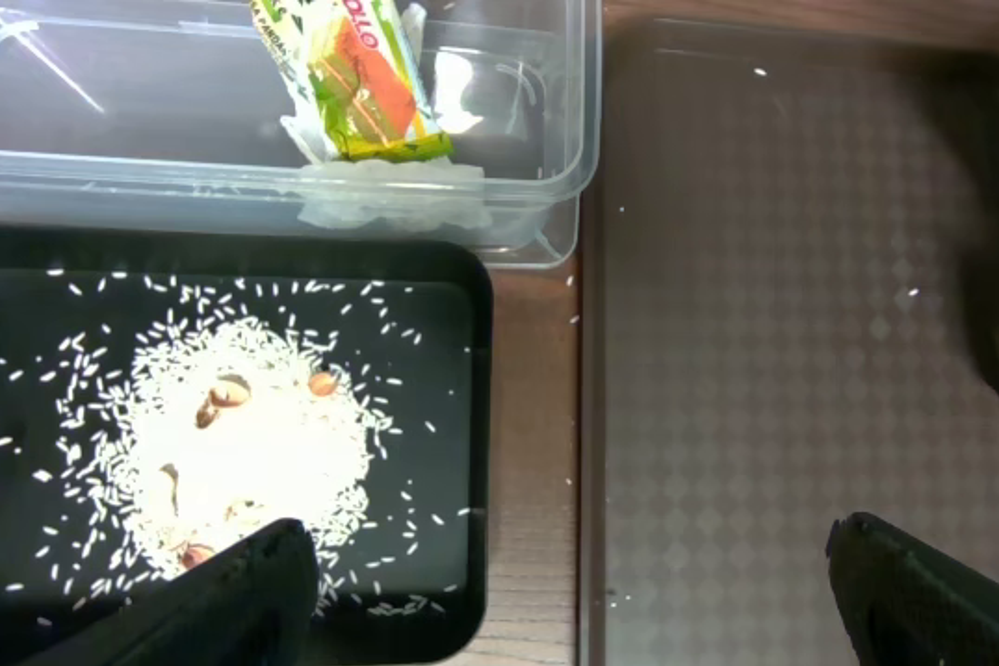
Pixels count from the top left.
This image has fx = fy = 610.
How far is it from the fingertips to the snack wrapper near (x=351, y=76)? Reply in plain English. The snack wrapper near (x=351, y=76) lies roughly 240 mm from the fingertips.
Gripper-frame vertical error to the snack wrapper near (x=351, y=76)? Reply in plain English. The TCP, moving up or down in gripper coordinates to center on the snack wrapper near (x=351, y=76), needs to go 58 mm up.
